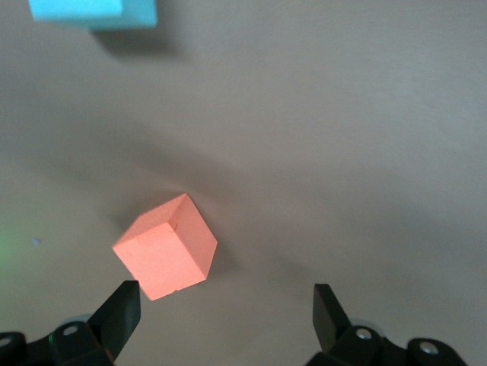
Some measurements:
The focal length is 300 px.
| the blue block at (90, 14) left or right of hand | left |
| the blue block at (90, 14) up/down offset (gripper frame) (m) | 0.168 up |
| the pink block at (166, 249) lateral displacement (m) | 0.056 to the left |
